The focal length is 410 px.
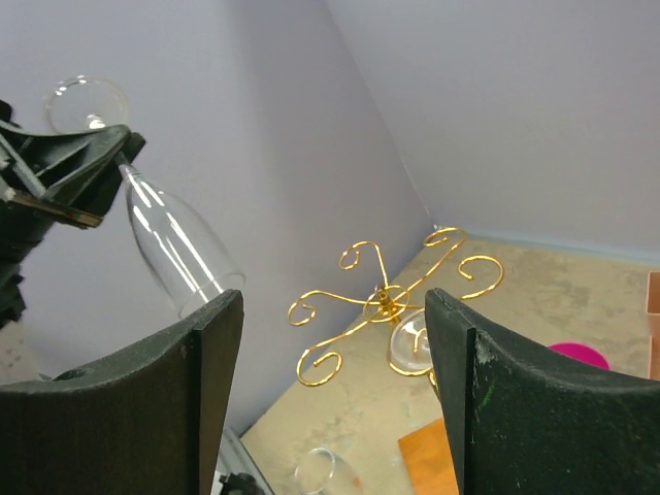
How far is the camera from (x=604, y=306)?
0.673m

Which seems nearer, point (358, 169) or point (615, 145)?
point (615, 145)

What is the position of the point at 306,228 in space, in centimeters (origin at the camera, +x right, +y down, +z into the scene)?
(-7.0, -5.7, 93.9)

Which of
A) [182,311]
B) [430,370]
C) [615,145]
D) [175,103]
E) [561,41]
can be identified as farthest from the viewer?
[175,103]

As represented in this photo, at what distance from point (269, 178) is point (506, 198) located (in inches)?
20.34

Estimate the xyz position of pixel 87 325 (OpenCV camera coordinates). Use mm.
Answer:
(-472, 137, 758)

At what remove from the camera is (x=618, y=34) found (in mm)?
532

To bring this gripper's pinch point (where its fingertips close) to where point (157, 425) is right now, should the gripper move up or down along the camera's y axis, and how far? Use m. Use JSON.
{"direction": "down", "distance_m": 0.018}

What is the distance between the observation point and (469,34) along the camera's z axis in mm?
684

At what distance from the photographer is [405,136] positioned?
0.985 m

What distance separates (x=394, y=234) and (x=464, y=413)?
0.984 metres

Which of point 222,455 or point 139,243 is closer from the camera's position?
point 139,243

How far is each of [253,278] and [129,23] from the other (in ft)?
1.740

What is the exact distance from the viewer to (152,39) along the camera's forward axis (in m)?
0.727

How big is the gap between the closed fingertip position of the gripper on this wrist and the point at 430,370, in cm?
20.8

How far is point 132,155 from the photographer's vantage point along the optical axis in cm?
33.4

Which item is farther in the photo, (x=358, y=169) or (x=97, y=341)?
(x=358, y=169)

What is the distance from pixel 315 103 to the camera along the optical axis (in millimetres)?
904

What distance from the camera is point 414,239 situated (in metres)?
1.115

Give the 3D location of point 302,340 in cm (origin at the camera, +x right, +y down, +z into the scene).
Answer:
(-8.2, 21.0, 97.3)

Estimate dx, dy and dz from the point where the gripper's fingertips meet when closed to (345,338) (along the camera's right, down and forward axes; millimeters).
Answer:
(22, 186, 805)

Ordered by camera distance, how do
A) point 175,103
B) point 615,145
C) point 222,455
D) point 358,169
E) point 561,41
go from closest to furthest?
point 561,41 < point 615,145 < point 175,103 < point 222,455 < point 358,169

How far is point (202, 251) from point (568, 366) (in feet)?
0.874

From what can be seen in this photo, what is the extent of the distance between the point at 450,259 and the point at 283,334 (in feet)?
1.442

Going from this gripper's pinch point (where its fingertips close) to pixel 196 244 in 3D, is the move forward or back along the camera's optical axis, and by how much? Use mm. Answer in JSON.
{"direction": "forward", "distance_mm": 151}

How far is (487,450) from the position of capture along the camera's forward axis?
8.9 cm

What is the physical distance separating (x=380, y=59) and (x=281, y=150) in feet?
0.957
